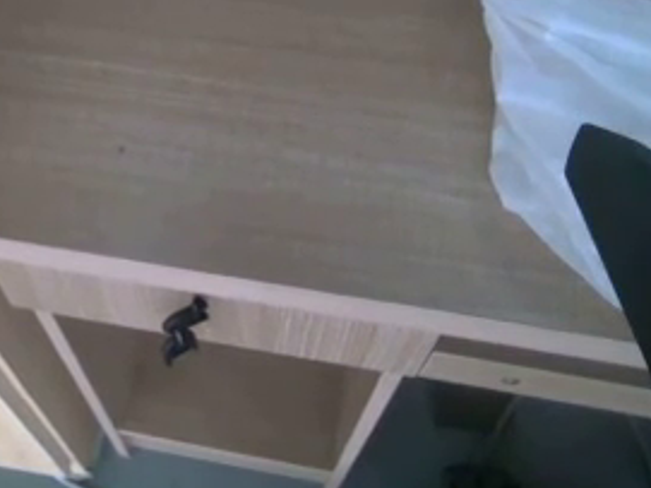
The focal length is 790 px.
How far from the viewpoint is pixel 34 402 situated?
0.760 m

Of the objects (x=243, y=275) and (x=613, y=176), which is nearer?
(x=613, y=176)

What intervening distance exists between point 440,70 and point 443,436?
733mm

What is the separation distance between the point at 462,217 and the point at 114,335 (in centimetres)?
50.9

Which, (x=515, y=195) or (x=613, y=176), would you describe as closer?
(x=613, y=176)

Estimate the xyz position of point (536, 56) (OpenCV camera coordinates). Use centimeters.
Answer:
(10.9, -9.8, 42.9)

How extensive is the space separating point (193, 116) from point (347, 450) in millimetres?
492

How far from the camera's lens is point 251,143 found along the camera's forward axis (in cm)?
46.7

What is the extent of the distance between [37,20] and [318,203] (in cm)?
22.6

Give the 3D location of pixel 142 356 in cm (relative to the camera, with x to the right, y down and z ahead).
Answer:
(-23.4, 14.7, 100.7)

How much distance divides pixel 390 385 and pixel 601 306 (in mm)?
240

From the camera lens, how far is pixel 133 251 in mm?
424

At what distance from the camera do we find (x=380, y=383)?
0.652m

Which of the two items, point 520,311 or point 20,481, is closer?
point 520,311

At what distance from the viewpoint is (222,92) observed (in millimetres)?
482

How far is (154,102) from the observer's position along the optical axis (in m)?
0.473

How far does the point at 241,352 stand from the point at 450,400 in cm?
32.4

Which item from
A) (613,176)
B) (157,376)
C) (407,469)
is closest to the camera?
(613,176)

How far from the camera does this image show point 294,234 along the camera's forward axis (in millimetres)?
441

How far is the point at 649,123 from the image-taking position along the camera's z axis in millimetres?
399

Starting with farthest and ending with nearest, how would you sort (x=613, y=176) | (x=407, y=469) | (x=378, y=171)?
1. (x=407, y=469)
2. (x=378, y=171)
3. (x=613, y=176)

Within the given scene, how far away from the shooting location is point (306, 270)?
432 millimetres

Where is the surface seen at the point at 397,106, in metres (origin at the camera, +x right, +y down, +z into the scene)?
(0.043, -0.083, 0.492)
